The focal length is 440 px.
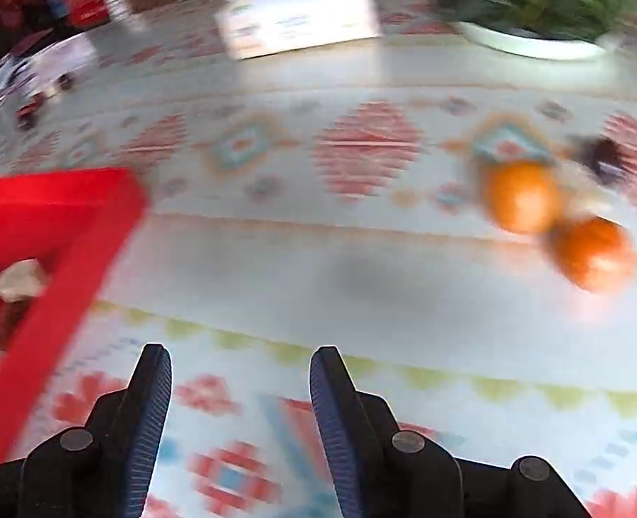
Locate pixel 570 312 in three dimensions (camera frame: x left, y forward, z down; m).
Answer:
(-0.115, 0.174, 0.024)

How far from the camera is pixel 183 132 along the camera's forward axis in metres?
0.34

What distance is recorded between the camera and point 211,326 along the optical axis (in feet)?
0.69

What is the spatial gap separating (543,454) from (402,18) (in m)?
0.40

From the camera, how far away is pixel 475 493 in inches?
2.83

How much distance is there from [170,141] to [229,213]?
119mm

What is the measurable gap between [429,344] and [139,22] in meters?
0.72

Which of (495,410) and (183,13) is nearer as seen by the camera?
(495,410)

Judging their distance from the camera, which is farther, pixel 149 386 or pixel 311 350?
pixel 311 350

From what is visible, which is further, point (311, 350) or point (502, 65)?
point (502, 65)

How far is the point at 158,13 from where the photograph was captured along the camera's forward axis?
2.062ft

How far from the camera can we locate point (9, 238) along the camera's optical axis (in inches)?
11.96

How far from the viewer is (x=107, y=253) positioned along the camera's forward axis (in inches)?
9.75

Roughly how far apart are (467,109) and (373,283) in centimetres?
15.1

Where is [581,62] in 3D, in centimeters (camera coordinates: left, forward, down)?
(-22.3, 28.4, -15.3)

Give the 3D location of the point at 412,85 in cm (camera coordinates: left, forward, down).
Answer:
(-7.4, 30.4, -12.7)

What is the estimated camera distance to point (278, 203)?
0.26 metres

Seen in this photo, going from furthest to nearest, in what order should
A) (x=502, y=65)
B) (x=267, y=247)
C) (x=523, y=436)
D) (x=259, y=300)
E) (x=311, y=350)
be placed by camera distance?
(x=502, y=65) → (x=267, y=247) → (x=259, y=300) → (x=311, y=350) → (x=523, y=436)

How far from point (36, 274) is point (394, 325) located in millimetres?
217

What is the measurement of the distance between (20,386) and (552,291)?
0.891ft

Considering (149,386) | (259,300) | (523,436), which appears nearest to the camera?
(149,386)

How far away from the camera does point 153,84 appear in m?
0.42

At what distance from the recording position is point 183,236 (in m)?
0.26
